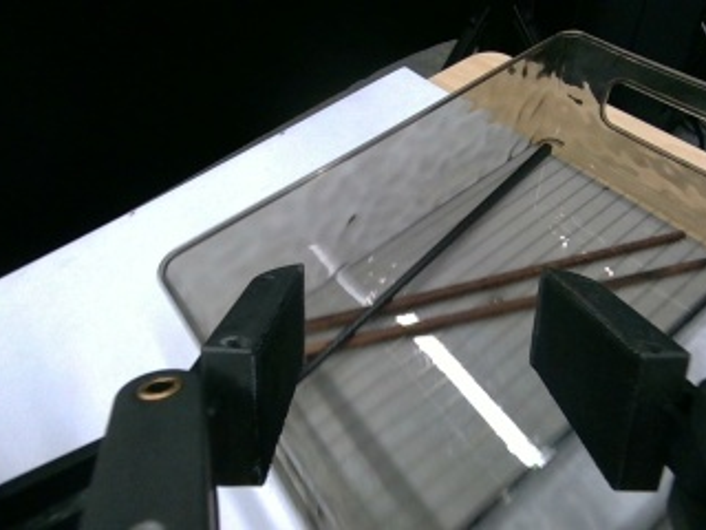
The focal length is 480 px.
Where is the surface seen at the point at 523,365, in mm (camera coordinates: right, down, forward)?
(83, 49, 230)

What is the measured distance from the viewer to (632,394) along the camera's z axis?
2.77 inches

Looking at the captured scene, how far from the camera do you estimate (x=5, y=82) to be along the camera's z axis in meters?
0.398

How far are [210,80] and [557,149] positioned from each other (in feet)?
1.270

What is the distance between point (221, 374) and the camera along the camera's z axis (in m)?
0.072

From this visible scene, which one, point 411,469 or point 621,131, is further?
point 621,131

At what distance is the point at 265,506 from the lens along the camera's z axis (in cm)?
21.2

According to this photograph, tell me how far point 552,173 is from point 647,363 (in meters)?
0.263

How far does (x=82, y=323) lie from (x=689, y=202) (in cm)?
36.0

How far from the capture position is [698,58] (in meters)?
1.139

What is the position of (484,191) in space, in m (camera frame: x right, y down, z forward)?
(0.085, -0.048, 0.306)

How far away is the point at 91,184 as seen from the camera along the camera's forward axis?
47.1 cm

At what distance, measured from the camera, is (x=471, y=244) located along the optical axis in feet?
0.922

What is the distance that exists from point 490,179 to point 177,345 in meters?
0.217

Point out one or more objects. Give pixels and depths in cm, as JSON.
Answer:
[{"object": "black chopstick", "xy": [435, 250], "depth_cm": 27.7}]

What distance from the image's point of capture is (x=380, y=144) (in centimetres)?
24.2

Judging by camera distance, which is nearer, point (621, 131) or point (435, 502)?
point (435, 502)
